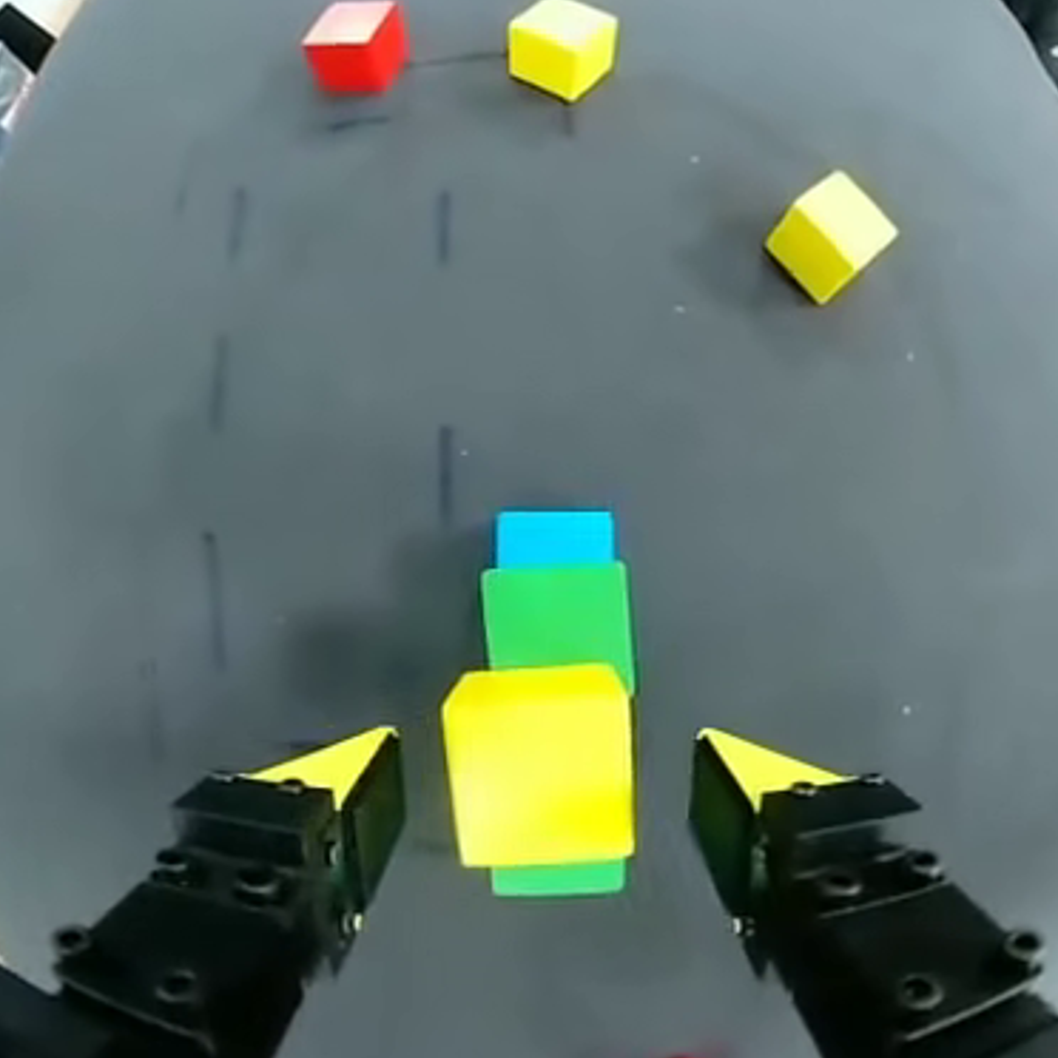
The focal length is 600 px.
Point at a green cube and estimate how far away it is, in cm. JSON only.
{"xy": [553, 615], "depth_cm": 12.2}
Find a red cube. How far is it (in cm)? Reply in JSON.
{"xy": [356, 46], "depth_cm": 16.8}
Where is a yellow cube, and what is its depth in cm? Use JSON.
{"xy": [538, 735], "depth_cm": 9.2}
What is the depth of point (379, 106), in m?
0.196
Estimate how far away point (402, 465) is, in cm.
18.5
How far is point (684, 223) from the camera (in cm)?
19.2
